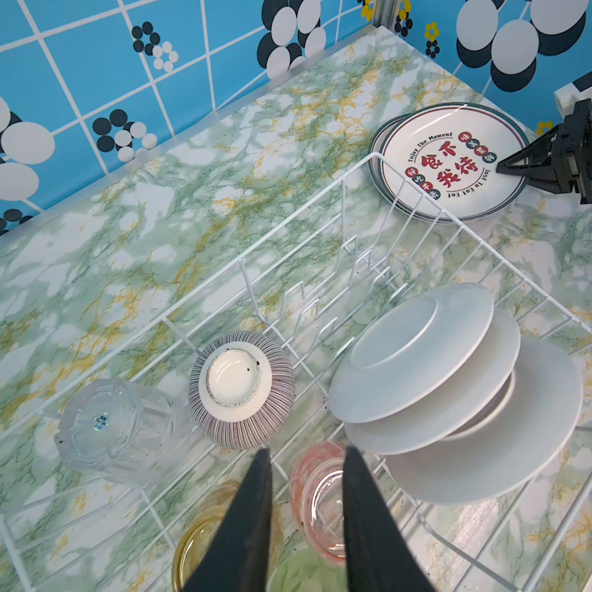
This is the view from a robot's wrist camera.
Laterally, the bowl at (241,395) lies away from the gripper tips by 0.05m left.
The remaining forward travel before the fingers are even with the bowl at (241,395) is 0.16m.
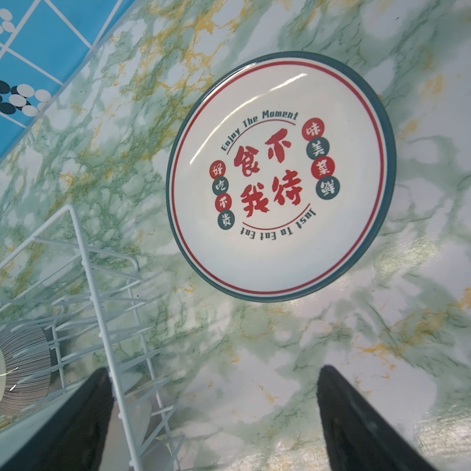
Laterally, the printed plate at (279,176) lies away from the gripper tips by 0.06m right.
The remaining forward travel before the fingers are even with the printed plate at (279,176) is 0.17m.
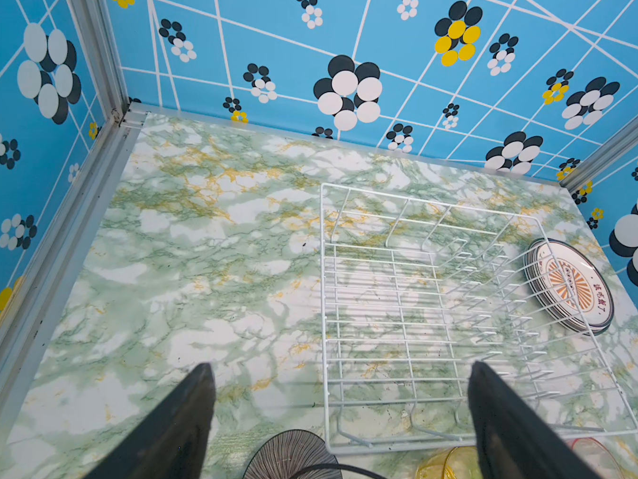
Laterally, the striped bowl at (291,466) lies away from the gripper tips by 0.05m left.
The remaining forward travel before the fingers are even with the striped bowl at (291,466) is 0.14m.
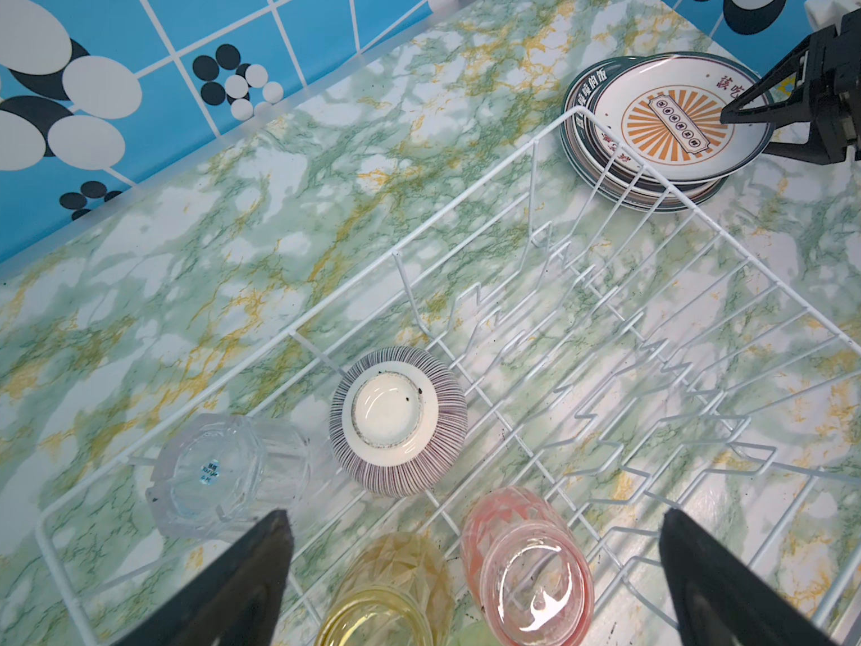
Laterally, the upturned striped bowl at (399,428) lies away from the gripper tips by 0.05m left.
The remaining forward travel before the fingers are even with the upturned striped bowl at (399,428) is 0.14m.
